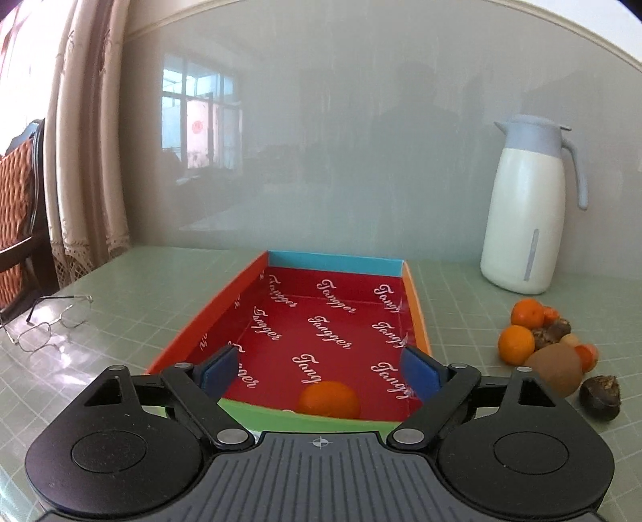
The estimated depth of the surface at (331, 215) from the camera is 51.9 cm.
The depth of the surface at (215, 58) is 44.4 cm.
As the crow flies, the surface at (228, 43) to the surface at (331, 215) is 40.6 cm.
